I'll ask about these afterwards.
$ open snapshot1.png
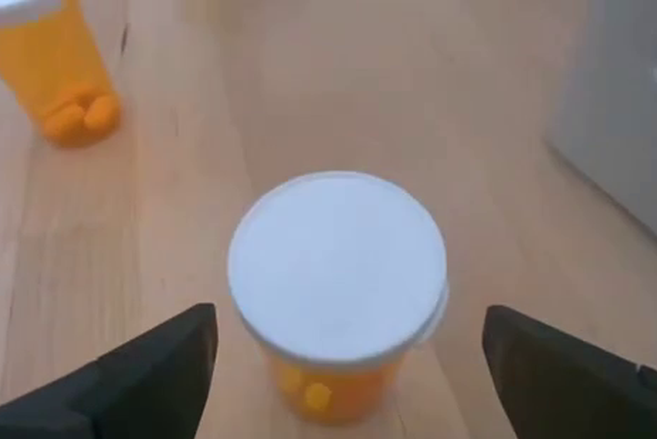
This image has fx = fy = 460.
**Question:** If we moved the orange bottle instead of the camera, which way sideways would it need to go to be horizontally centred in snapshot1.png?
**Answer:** Right.

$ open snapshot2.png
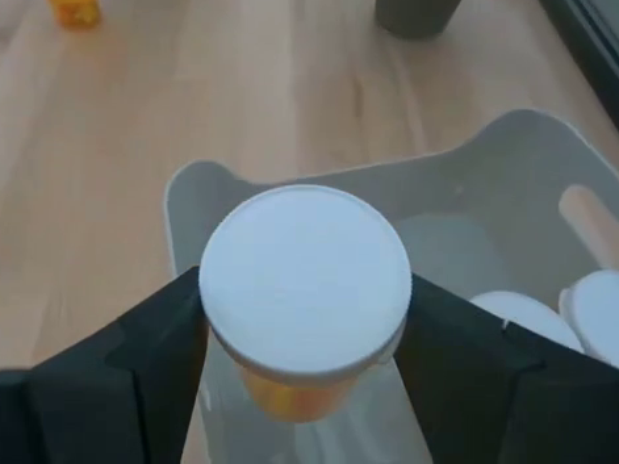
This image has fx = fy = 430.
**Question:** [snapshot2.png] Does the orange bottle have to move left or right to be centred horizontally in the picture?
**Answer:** Right.

